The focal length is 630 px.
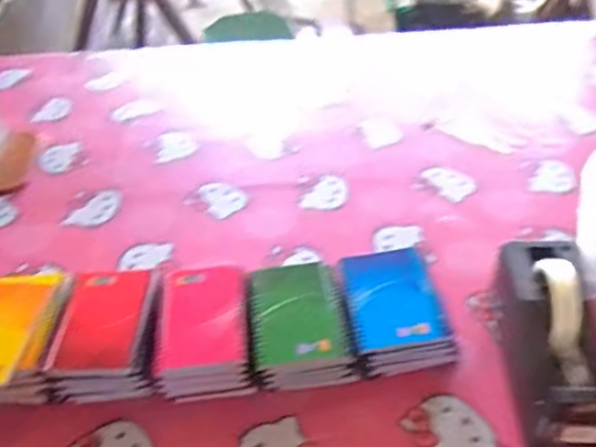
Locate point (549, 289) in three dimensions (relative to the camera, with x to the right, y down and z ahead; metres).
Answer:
(0.237, 0.063, 0.592)

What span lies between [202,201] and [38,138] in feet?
1.058

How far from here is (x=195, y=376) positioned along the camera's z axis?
63.1 cm

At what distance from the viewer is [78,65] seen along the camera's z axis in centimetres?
124.2

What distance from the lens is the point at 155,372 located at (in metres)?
0.636

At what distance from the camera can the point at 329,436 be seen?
606 mm

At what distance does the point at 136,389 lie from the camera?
0.646 meters

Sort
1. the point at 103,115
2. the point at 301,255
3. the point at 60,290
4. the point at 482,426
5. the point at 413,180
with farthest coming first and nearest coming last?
the point at 103,115 → the point at 413,180 → the point at 301,255 → the point at 60,290 → the point at 482,426

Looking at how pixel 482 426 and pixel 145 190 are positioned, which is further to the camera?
pixel 145 190

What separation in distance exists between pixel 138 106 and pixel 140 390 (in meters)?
0.597

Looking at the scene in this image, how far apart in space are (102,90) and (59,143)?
0.524 ft

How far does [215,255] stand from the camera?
0.824m

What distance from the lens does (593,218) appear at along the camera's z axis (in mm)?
660

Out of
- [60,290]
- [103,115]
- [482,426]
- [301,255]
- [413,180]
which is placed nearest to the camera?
[482,426]

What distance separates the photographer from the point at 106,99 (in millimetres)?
1117

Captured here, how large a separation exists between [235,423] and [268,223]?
31.5cm

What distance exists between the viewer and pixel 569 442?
0.556m

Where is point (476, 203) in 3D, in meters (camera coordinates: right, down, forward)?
(0.244, -0.027, 0.860)

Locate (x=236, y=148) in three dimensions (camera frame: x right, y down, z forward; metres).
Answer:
(-0.094, -0.114, 0.971)

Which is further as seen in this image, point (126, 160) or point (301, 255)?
point (126, 160)

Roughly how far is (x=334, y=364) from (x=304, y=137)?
0.466 meters

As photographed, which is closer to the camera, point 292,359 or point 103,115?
point 292,359

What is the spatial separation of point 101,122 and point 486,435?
77.6cm
